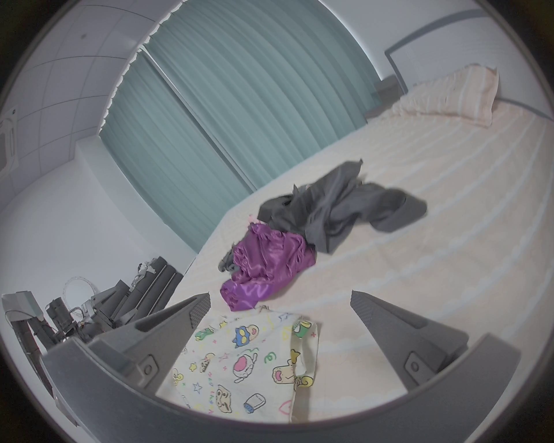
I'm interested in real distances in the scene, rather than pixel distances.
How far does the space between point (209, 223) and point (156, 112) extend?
161.7 cm

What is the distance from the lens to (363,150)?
1.874 feet

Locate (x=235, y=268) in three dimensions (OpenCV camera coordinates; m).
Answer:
(-0.125, 0.139, 0.431)

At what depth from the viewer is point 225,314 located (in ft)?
1.102

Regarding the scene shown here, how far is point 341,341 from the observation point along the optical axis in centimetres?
16.0

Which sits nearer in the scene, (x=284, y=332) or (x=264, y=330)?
(x=284, y=332)

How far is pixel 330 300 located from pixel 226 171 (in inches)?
66.16

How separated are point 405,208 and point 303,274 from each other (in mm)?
231

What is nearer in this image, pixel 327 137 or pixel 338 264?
pixel 338 264

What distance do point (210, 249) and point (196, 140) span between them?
1306 mm

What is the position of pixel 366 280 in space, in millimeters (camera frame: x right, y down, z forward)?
(141, 92, 203)

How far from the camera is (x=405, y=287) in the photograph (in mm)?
155

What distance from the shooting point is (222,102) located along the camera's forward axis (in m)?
1.169

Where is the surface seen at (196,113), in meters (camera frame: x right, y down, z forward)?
(-0.822, -1.118, 1.218)

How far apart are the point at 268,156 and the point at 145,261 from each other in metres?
2.275

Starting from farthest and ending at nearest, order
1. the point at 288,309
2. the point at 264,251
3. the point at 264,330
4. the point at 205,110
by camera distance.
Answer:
the point at 205,110, the point at 264,251, the point at 288,309, the point at 264,330

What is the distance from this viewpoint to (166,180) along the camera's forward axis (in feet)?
5.592

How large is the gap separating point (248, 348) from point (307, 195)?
0.334 metres

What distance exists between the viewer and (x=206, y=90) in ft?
3.590

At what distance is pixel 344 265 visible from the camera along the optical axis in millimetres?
252

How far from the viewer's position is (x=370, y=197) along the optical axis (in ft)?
0.795

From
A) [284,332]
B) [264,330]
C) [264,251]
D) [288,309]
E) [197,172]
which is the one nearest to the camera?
[284,332]

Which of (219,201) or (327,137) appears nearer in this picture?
(327,137)
